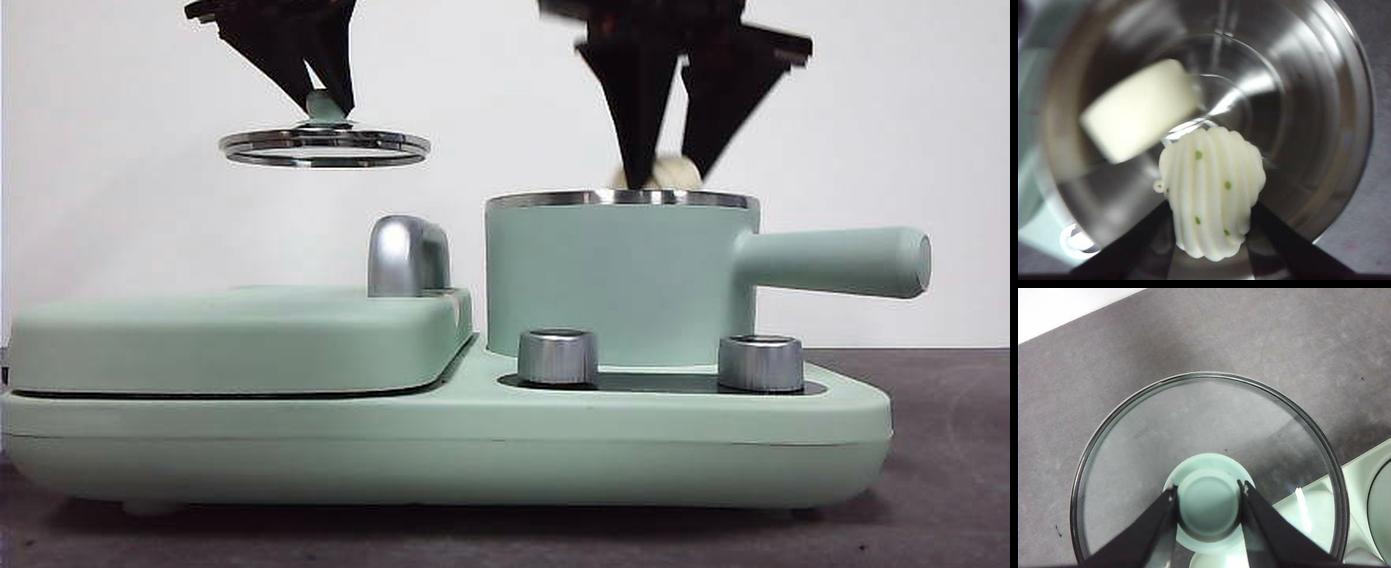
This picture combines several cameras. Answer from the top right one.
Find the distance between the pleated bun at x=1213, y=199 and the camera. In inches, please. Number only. 4.0
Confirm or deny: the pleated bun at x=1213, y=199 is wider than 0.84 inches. yes
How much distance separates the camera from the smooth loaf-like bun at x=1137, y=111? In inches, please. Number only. 5.4
